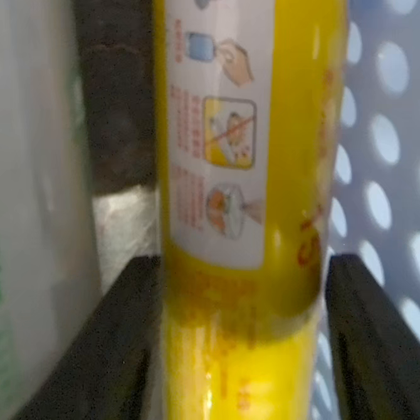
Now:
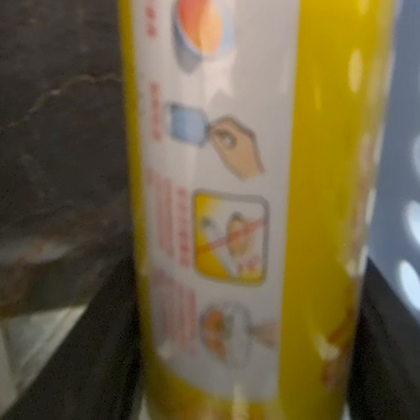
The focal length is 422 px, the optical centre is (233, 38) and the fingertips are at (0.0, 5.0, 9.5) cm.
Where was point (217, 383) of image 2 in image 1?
[219, 255]
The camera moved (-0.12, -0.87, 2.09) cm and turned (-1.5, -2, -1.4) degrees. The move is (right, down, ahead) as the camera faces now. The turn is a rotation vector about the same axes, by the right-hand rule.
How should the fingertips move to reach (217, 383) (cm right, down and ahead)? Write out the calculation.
Match in image 1: (219, 255)
Lens distortion: small
Corrected for the turn = (219, 255) rotated by (1.5, 2, 1.4) degrees = (229, 241)
Parallax in y = 241 - 383 = -142 px
Pixels from centre = 241 - 38 = 203 px
Depth = (focal length * move down - pixels from centre * move ahead) / parallax = (422 * (-0.87) - 203 * 2.09) / (-142) = (-367.14 - 424.27) / (-142) = -791.41 / (-142) = 5.6 cm
Right of the camera ~ -0.2 cm
Down from the camera ~ 4.3 cm
From the fingertips = (right, down, depth) - fingertips = (-0.2, 4.3, 5.6) - (0.0, 5.0, 9.5) = (-0.2, -0.7, -3.9) cm
Between the fingers? no
